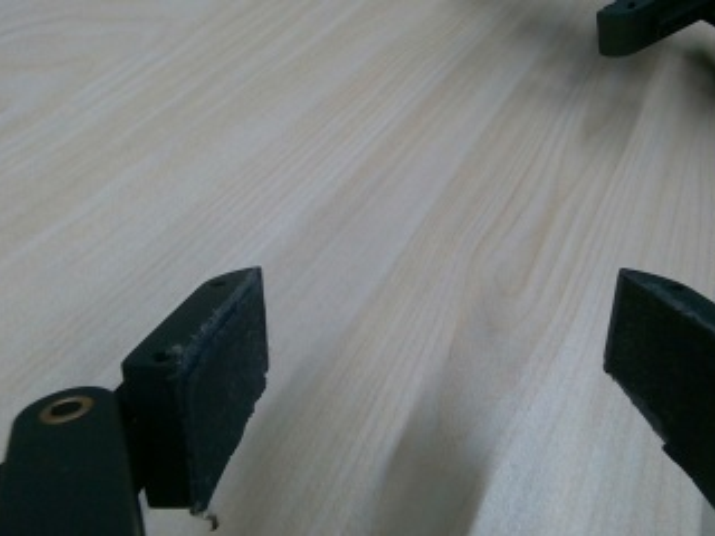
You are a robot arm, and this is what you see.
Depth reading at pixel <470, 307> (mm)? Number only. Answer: 145
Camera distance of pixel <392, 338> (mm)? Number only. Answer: 134
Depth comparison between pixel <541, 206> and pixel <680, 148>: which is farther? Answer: pixel <680, 148>
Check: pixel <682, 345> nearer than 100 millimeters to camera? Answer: Yes
